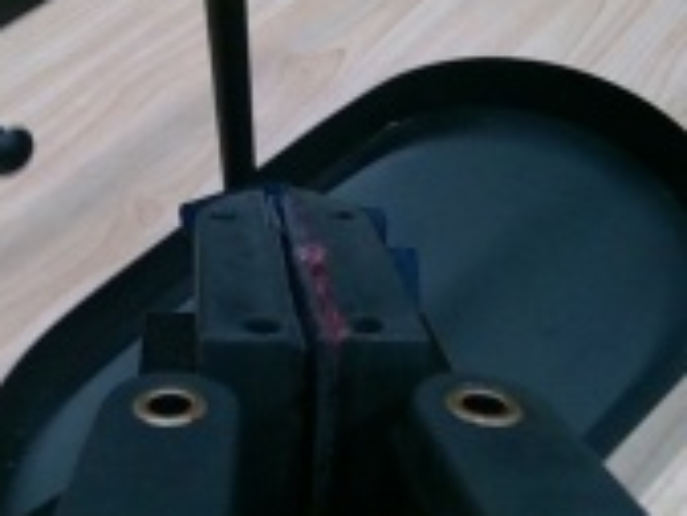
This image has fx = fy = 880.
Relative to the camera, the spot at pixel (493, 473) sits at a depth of 0.068 m.
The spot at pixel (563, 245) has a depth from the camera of 0.357 m.
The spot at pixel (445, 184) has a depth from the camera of 0.370 m.
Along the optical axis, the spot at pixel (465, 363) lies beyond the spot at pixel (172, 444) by 0.259 m.
